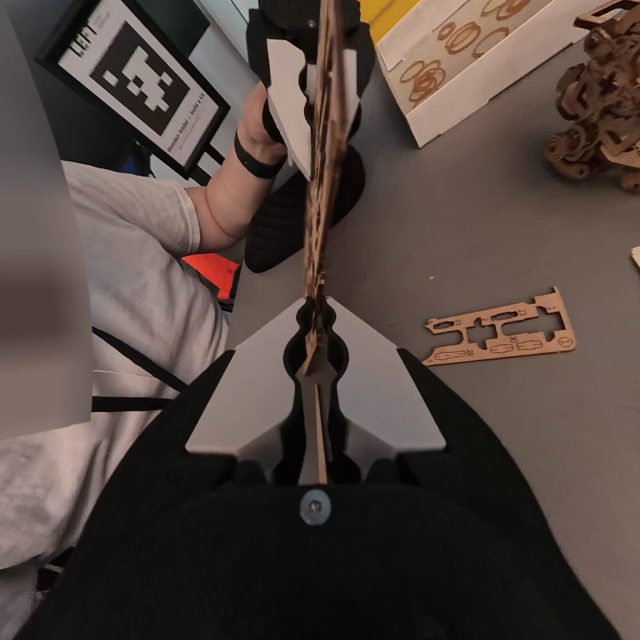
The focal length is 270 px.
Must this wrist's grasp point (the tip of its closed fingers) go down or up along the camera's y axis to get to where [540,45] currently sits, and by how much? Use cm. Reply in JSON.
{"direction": "up", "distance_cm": 18.0}

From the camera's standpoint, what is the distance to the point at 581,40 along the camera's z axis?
0.612 ft

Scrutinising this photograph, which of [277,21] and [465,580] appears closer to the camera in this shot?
[465,580]

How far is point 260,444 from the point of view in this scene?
0.216 feet

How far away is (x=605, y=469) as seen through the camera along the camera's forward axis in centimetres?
10.4

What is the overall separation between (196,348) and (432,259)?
0.935ft

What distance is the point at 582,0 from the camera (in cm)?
17.1

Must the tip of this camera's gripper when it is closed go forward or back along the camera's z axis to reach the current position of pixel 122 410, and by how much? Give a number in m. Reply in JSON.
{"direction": "forward", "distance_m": 0.102}

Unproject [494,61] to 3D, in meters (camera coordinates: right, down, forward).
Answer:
(0.127, -0.188, 0.196)

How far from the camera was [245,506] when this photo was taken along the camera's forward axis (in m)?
0.050

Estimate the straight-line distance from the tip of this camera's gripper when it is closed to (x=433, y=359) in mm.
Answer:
78

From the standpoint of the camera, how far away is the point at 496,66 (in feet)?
0.647

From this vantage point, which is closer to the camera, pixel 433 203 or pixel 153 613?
pixel 153 613

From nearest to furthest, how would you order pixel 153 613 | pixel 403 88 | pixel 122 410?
pixel 153 613, pixel 122 410, pixel 403 88

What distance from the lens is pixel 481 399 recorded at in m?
0.139

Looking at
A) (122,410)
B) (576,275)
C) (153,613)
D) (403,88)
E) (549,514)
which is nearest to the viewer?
(153,613)

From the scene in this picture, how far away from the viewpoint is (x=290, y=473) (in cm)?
19.1

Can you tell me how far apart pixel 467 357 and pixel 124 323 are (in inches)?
12.55

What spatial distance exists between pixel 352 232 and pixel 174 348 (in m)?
0.237

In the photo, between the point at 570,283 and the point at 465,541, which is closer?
the point at 465,541

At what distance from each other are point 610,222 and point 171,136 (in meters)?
0.874

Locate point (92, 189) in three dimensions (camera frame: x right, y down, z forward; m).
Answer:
(-0.271, -0.156, 0.320)

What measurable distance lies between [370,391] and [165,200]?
0.422 m

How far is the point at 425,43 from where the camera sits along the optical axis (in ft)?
1.019

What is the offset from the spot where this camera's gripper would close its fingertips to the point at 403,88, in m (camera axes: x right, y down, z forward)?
(0.095, -0.246, 0.147)

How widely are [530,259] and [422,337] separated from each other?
7.2 cm

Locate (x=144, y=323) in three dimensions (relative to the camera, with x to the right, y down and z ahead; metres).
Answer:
(-0.195, 0.004, 0.298)
